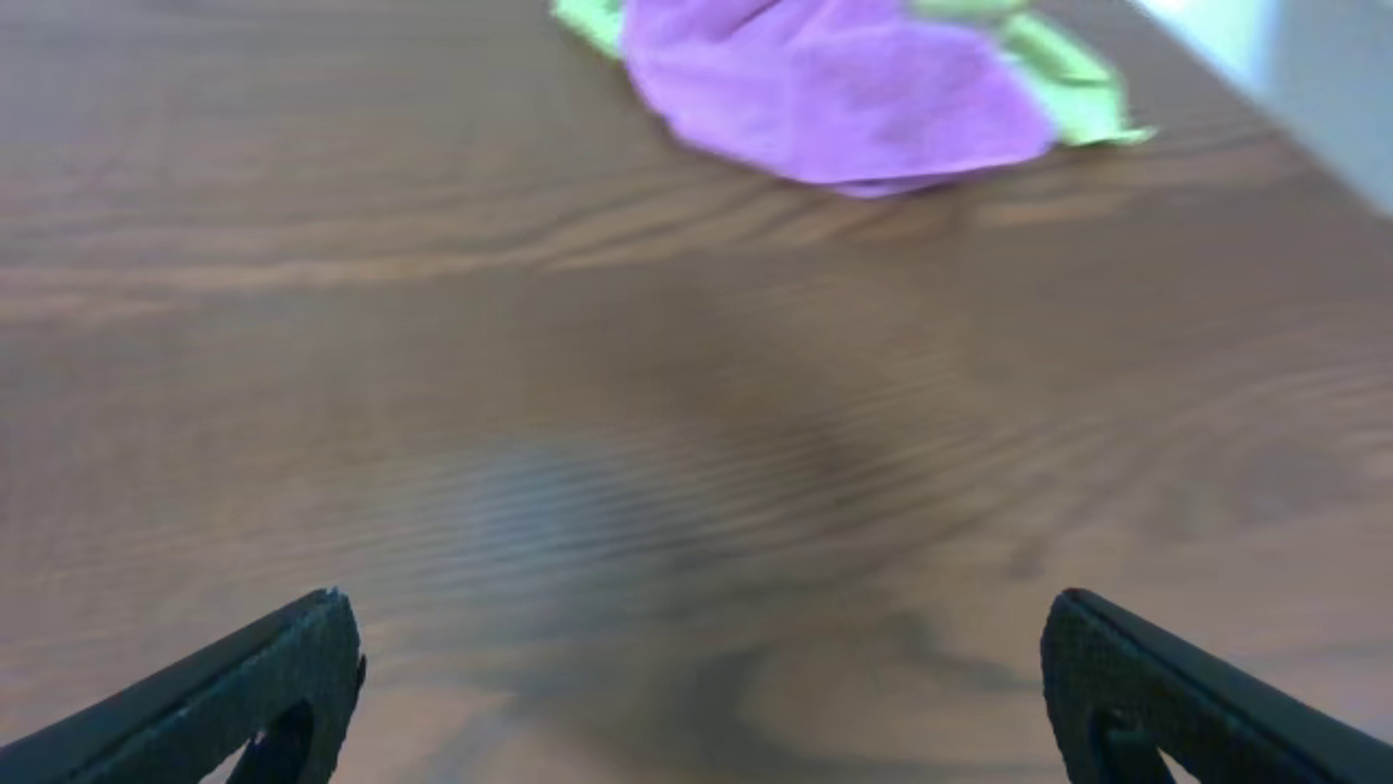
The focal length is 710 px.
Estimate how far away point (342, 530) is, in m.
0.241
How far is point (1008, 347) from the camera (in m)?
0.325
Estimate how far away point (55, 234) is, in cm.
30.1
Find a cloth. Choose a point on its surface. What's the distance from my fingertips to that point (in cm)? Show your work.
Where the fingertips would meet: pixel (688, 648), depth ~ 9.5 cm
Cloth: pixel (849, 96), depth ~ 35.2 cm
Ahead = object depth - fingertip depth = 35.2 - 9.5 = 25.7 cm
Right of the fingertips ~ 8.0 cm
Down from the fingertips ~ -18.1 cm
Distance = sqrt(ahead**2 + right**2 + down**2) = sqrt(25.7**2 + 8.0**2 + (-18.1)**2) = 32.4 cm
